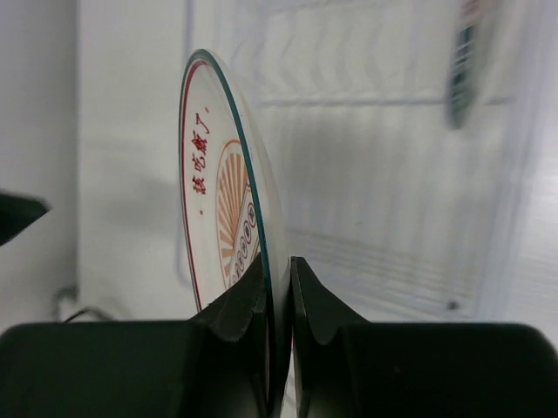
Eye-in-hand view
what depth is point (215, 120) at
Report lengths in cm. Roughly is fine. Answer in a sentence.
I'd estimate 19 cm.
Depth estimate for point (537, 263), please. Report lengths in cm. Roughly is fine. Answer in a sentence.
I'd say 29 cm.
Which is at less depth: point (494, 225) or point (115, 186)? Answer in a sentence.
The nearer one is point (494, 225).
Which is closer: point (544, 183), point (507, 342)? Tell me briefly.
Going with point (507, 342).
